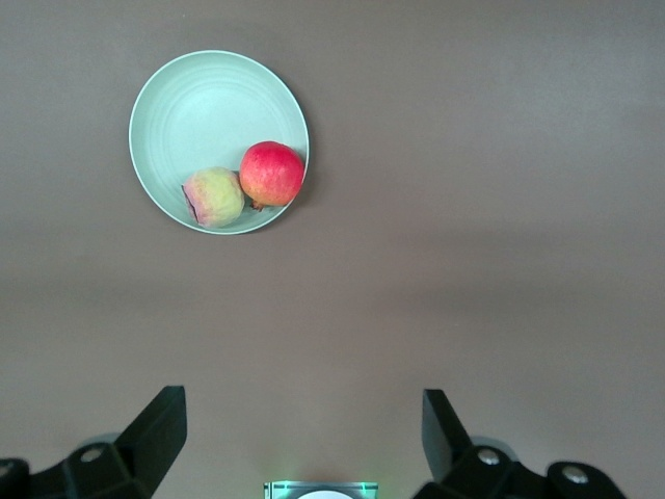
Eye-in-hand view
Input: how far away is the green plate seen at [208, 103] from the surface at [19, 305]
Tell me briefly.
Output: Straight line: 16.1 inches.
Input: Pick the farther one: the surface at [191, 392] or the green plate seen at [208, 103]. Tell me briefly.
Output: I'd go with the surface at [191, 392].
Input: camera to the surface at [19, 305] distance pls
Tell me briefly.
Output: It's 22.9 inches away.
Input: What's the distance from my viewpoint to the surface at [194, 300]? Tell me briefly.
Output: 22.8 inches, roughly.
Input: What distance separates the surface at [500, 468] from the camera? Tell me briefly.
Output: About 3.9 inches.
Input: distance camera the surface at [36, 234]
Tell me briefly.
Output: The camera is 21.9 inches from the surface at [36, 234].
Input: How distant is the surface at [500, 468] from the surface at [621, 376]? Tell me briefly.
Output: Estimated: 25.1 inches.
